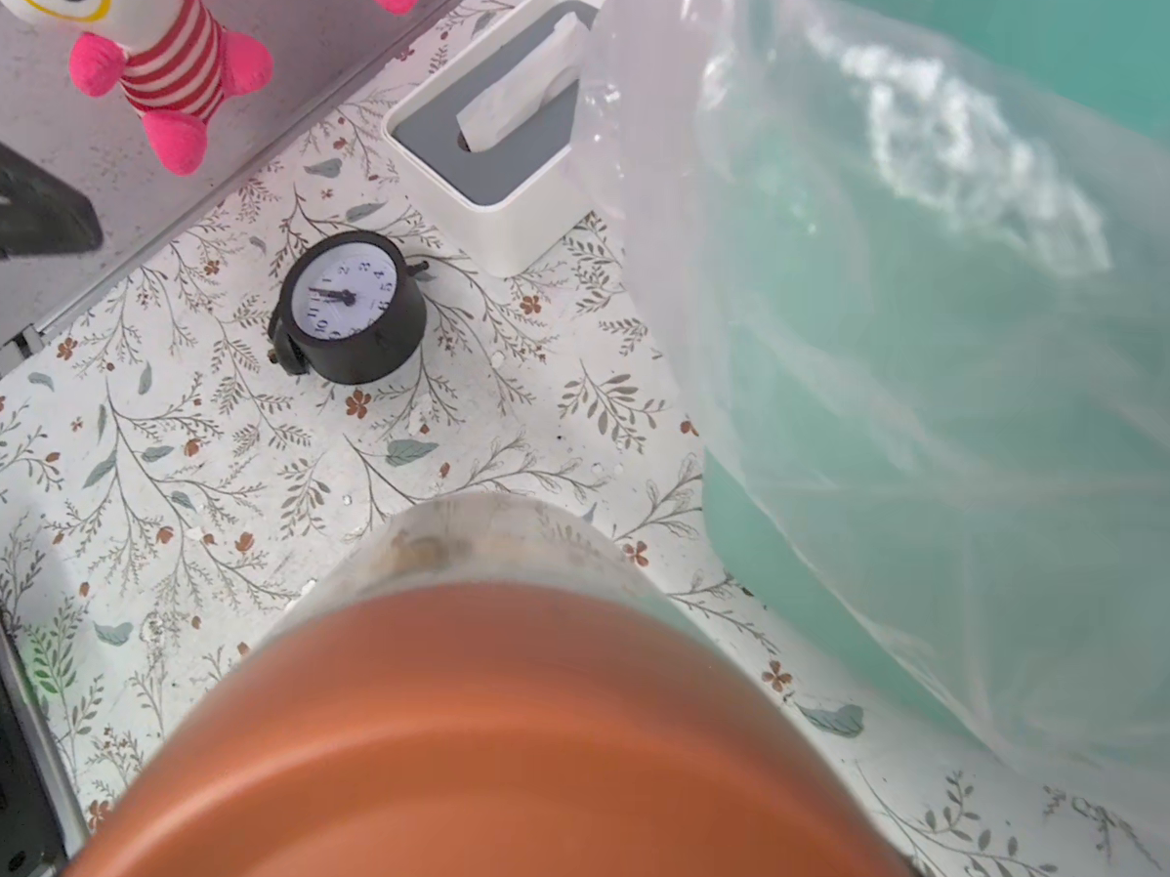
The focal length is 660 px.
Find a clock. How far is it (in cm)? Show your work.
Position in the image: (349, 321)
Edges: (335, 381), (366, 232)
Apparent span = √((366 − 335)² + (381 − 232)²) = 152 px
True span ≈ 9.3 cm
Depth = focal length × true span ÷ apparent span = 660 × 9.3 ÷ 152 = 40.4 cm
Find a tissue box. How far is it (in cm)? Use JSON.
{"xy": [505, 199], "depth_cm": 39.0}
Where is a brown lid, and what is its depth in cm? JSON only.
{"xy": [485, 821], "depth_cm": 5.8}
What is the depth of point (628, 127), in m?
0.148
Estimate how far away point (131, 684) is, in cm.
37.8
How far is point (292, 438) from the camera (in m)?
0.424
